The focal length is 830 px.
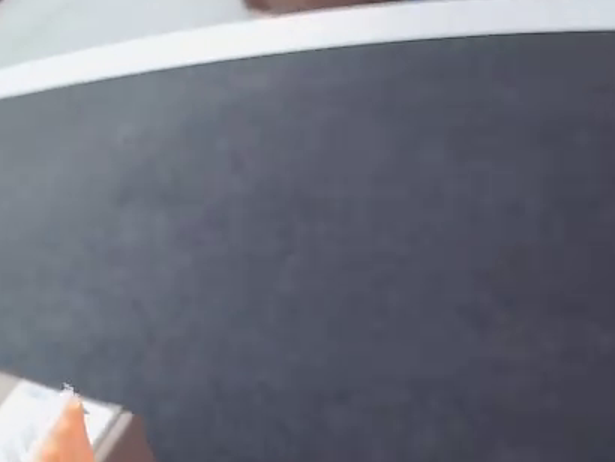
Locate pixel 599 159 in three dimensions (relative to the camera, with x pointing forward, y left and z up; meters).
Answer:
(0.652, -0.240, 0.062)

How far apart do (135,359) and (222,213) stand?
173 millimetres

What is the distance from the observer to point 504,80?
801 mm

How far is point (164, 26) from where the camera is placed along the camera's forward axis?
326.1 centimetres

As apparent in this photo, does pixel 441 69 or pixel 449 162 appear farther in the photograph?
pixel 441 69

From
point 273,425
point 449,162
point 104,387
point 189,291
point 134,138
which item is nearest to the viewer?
point 273,425

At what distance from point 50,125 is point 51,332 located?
406 millimetres

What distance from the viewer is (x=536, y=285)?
53.8cm

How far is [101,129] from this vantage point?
0.882 m

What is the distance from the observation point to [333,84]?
0.855 meters

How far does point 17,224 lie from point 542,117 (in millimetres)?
502

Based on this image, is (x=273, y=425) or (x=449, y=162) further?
(x=449, y=162)

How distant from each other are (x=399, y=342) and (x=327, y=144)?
27.6cm

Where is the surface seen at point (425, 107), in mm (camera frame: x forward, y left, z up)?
(777, -111, 119)

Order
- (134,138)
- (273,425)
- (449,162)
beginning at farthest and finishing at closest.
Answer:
(134,138) > (449,162) > (273,425)

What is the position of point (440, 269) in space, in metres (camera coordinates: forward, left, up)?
(0.570, -0.092, -0.026)

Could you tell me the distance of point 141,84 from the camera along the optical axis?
97.2 cm

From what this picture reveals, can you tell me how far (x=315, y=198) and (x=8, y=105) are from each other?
56.6 cm

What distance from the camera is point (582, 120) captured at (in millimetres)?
708

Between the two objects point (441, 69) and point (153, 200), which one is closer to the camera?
point (153, 200)

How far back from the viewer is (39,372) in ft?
1.832

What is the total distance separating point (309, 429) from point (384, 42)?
575 millimetres

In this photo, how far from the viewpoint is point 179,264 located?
635 millimetres
